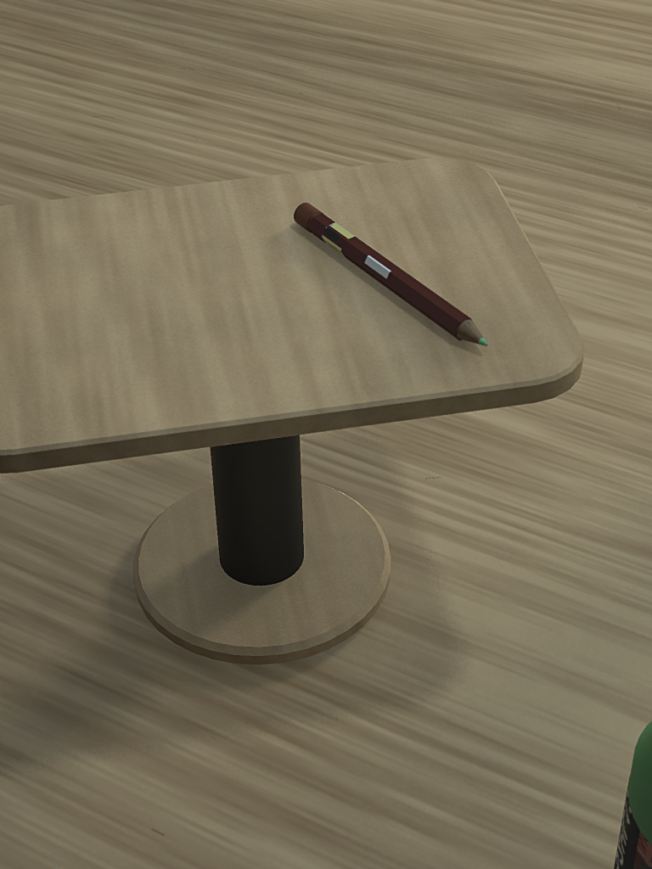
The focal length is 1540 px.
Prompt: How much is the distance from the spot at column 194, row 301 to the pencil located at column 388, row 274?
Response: From the spot at column 194, row 301 to the pencil located at column 388, row 274 it is 0.056 meters.

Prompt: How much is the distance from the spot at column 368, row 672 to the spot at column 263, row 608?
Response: From the spot at column 368, row 672 to the spot at column 263, row 608 it is 0.040 meters.

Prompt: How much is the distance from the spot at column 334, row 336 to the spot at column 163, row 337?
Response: From the spot at column 334, row 336 to the spot at column 163, row 337 it is 0.048 meters.

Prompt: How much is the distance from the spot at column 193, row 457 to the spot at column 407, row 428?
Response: From the spot at column 193, row 457 to the spot at column 407, row 428 it is 0.081 meters.

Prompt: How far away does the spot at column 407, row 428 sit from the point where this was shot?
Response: Relative to the camera, the spot at column 407, row 428 sits at a depth of 0.581 meters.

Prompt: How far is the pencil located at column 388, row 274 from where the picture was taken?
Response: Seen from the camera, the pencil located at column 388, row 274 lies at a depth of 0.440 meters.

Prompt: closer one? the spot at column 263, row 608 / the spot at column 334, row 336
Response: Between the spot at column 263, row 608 and the spot at column 334, row 336, the one closer to the camera is the spot at column 334, row 336.

